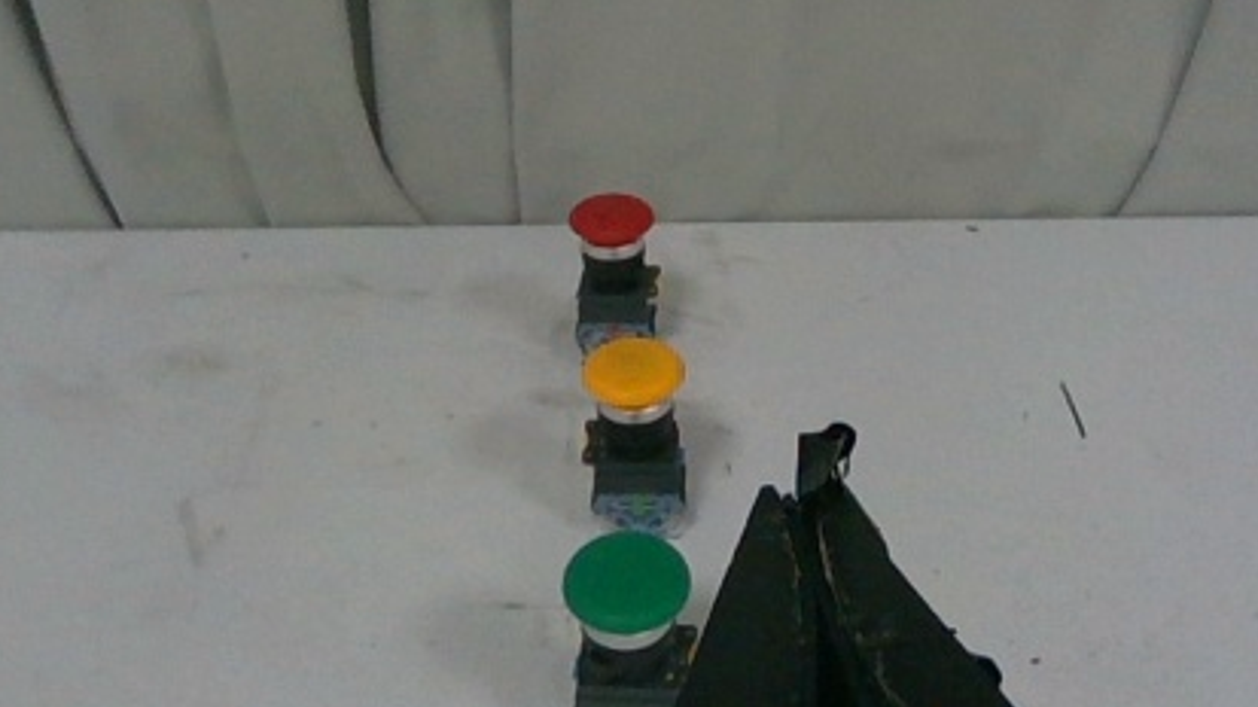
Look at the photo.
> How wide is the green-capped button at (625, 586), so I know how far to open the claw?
3.7 cm
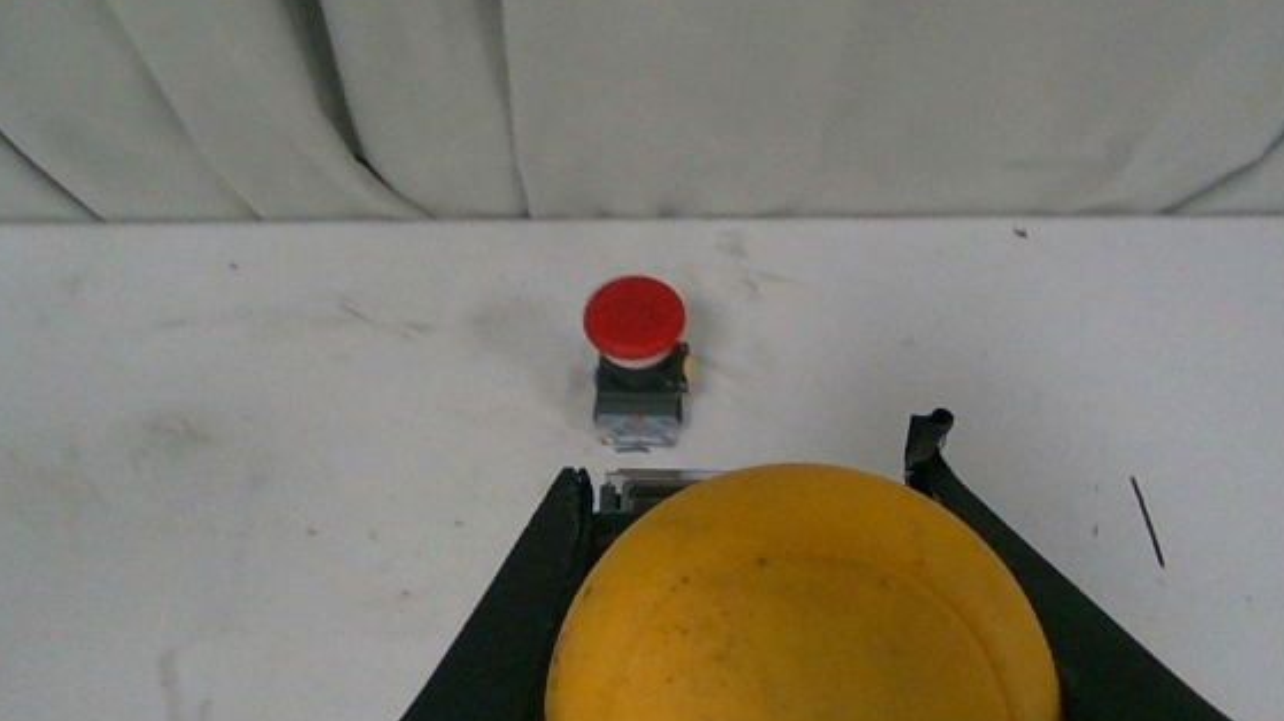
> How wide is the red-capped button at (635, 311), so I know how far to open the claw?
3.8 cm
